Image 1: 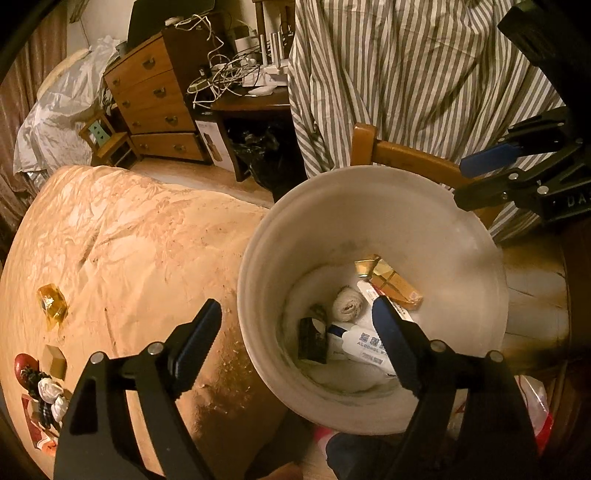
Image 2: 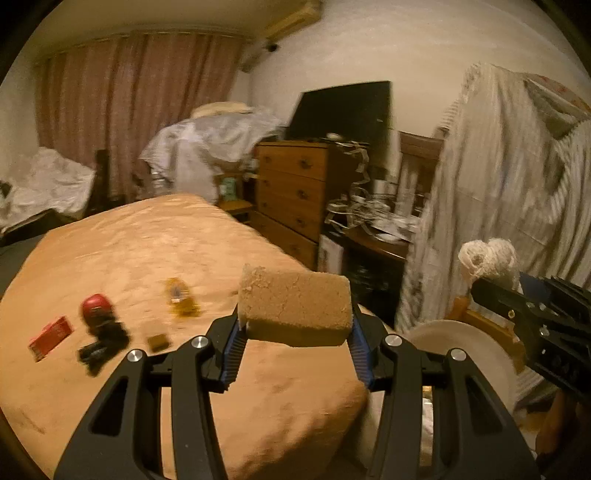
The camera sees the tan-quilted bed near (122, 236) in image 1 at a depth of 25.6 cm.
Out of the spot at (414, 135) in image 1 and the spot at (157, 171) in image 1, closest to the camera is the spot at (414, 135) in image 1.
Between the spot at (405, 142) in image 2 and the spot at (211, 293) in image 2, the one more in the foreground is the spot at (211, 293) in image 2.
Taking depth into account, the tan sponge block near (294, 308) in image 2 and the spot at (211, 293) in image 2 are 40.9 cm apart.
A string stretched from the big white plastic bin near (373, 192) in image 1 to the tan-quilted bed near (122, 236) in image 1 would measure 36.9 cm.
